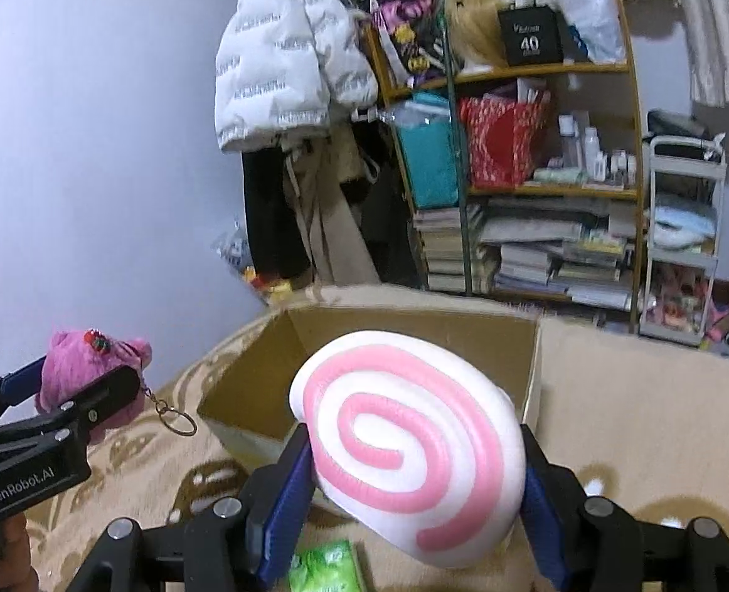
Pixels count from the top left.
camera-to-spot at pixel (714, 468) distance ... 19.6 centimeters
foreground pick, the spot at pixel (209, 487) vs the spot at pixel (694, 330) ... the spot at pixel (209, 487)
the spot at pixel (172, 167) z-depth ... 115.7 centimeters
